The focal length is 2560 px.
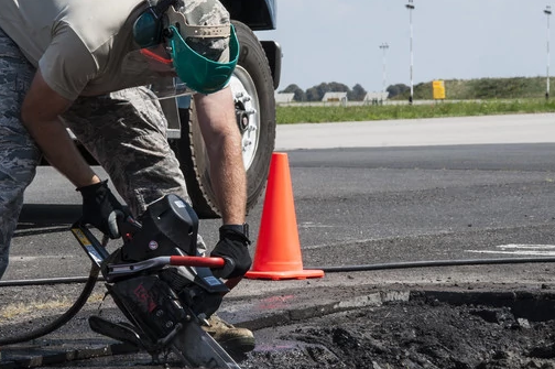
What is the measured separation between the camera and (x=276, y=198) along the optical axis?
45.0ft

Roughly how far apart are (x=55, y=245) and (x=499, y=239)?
2.85m

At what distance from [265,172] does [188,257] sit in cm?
1039

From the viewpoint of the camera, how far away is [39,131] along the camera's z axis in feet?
29.3

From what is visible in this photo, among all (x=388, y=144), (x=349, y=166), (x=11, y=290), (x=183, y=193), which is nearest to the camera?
(x=183, y=193)

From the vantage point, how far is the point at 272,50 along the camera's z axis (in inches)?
768

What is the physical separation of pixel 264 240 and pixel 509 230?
14.4 feet

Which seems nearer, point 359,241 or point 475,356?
point 475,356

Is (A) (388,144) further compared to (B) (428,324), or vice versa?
(A) (388,144)

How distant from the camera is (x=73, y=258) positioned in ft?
48.2

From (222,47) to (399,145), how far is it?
34.4m

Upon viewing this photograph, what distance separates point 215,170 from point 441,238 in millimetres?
7588

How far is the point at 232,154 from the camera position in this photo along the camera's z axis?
9.09m

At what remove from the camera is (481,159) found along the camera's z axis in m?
33.1

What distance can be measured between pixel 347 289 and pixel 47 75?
3919mm

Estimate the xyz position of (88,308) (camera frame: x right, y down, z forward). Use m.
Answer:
(-0.83, 0.55, 11.31)

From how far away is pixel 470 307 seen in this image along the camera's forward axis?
457 inches

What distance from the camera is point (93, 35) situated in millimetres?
8447

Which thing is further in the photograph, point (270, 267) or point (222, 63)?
point (270, 267)

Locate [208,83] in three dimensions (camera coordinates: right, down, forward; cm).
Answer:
(-23, -33, 839)

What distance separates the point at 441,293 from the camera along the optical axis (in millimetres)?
12006

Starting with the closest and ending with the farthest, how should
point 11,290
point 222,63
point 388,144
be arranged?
point 222,63 < point 11,290 < point 388,144

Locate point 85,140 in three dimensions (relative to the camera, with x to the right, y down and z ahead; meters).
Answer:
(-0.75, -0.17, 9.92)
